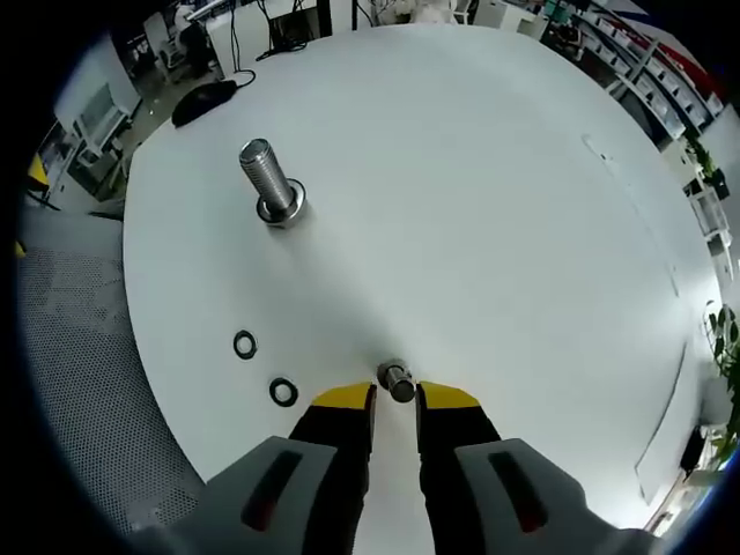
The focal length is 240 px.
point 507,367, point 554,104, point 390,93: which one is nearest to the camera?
point 507,367

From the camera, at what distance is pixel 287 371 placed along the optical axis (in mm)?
136

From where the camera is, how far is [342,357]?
0.460 feet

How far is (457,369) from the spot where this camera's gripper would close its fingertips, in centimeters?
3.8

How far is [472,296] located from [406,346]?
0.180ft

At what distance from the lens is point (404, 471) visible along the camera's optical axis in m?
0.119

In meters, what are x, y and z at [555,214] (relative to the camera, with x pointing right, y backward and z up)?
(0.160, -0.179, 0.057)

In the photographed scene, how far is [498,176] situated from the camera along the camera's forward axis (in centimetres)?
18.6

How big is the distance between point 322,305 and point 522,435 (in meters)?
0.171

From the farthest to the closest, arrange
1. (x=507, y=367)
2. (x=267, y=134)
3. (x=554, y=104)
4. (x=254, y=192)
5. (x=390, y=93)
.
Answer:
(x=554, y=104) > (x=390, y=93) > (x=267, y=134) > (x=254, y=192) > (x=507, y=367)

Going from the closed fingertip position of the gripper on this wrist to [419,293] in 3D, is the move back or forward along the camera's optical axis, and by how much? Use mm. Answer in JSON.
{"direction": "forward", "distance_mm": 26}

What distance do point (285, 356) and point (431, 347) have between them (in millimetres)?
93

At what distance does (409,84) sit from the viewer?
8.82 inches

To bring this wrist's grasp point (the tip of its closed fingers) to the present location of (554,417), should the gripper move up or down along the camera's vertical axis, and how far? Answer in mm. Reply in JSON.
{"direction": "down", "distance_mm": 55}

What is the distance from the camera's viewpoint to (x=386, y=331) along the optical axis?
14.6 centimetres

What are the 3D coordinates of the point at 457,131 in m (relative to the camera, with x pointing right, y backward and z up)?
(0.073, -0.200, 0.142)

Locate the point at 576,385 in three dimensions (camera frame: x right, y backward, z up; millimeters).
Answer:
(158, -136, -90)

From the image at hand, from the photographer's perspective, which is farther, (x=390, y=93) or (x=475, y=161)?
(x=390, y=93)

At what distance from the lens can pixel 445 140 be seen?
0.195 meters

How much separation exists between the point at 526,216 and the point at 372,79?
239 millimetres

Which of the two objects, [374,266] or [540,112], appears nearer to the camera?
[374,266]

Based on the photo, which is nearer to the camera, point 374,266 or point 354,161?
point 374,266

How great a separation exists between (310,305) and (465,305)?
0.100m

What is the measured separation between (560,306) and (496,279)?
6.4 centimetres

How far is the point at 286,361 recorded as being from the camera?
5.43 inches

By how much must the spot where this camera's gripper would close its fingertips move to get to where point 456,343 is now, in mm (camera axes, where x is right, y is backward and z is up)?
(35, -17, 12)

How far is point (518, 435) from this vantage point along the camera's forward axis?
4.96 inches
